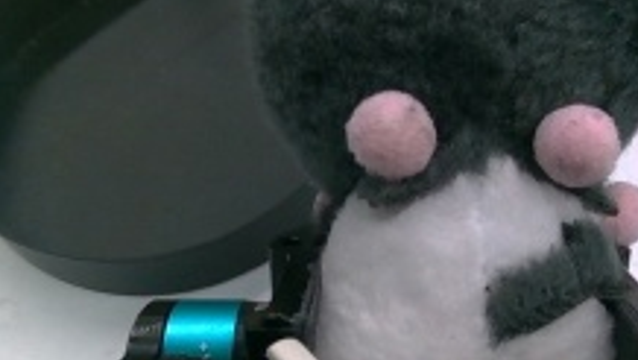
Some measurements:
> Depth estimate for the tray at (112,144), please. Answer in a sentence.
Along the camera's viewing axis, the tray at (112,144) is 257 millimeters out.
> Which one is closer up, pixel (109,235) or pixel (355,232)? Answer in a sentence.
Between pixel (109,235) and pixel (355,232), the lens is nearest to pixel (355,232).
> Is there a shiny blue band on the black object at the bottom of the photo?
Yes, the black object has a shiny blue band.
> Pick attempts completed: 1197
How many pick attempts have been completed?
1197 pick attempts have been completed.
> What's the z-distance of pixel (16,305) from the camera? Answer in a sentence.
From the viewpoint of this photo, pixel (16,305) is 224 millimeters away.
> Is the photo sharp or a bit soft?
The photo is a bit soft and blurry.
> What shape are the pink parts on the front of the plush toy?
They are round, like little balls.
